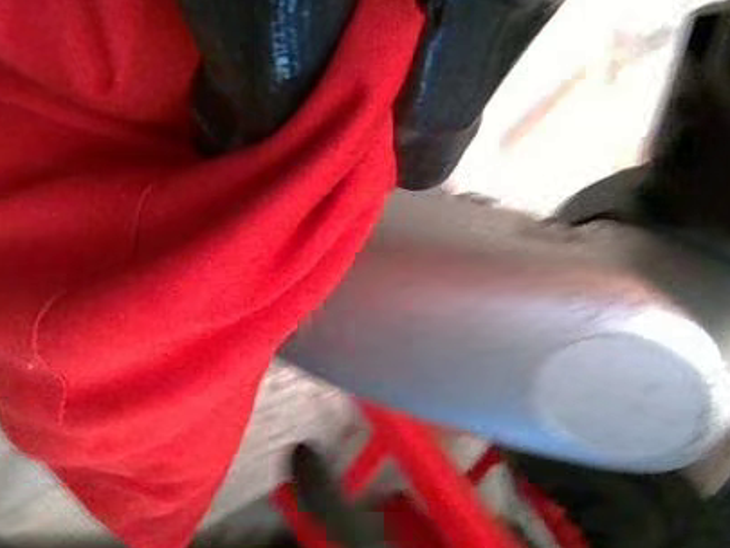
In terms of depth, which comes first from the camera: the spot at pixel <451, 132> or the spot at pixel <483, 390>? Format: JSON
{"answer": "spot at pixel <451, 132>"}
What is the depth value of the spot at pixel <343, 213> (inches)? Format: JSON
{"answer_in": 2.9}
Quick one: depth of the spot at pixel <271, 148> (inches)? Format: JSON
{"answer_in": 2.7}
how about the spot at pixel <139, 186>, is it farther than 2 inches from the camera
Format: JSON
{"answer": true}
